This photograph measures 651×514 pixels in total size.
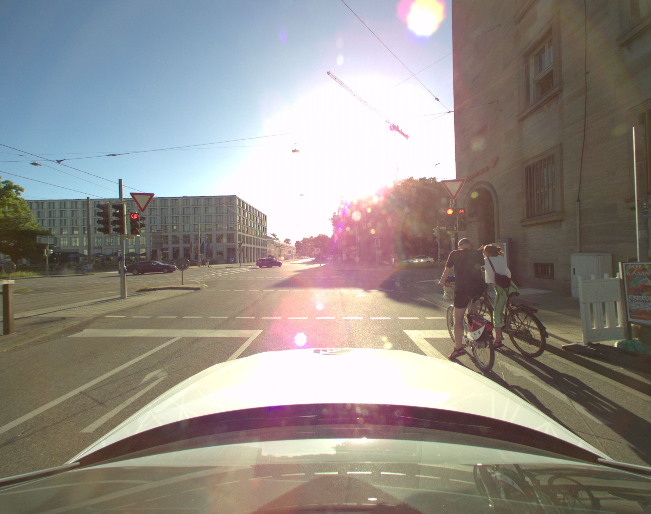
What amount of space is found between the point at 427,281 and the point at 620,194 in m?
8.48

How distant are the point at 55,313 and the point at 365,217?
44780 millimetres

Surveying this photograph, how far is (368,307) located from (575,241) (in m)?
6.60

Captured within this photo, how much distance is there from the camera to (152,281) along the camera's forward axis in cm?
1694

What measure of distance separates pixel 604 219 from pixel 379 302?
6567mm

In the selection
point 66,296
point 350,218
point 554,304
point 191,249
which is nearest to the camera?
point 554,304

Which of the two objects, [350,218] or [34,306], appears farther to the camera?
[350,218]

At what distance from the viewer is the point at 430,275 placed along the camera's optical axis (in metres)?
18.3

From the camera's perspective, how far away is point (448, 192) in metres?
8.35

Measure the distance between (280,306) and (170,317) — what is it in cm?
293

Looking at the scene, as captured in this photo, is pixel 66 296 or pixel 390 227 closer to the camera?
pixel 66 296

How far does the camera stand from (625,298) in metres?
3.61

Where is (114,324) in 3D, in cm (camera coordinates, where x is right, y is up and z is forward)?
(-511, -161, 577)

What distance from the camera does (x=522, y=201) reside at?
9.46 m

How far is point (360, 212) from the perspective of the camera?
45154mm

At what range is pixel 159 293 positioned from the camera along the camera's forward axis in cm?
1030

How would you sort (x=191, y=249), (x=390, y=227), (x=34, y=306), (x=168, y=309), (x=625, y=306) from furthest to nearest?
(x=191, y=249), (x=390, y=227), (x=34, y=306), (x=168, y=309), (x=625, y=306)

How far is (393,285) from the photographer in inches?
513

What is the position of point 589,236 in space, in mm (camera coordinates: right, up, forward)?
(7531, 544, 7065)

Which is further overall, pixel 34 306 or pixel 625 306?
pixel 34 306

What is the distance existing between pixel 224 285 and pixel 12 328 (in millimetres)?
8494

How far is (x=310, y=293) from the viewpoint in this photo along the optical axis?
1057 centimetres

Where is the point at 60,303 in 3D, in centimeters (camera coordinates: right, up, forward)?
(-1003, -175, 905)
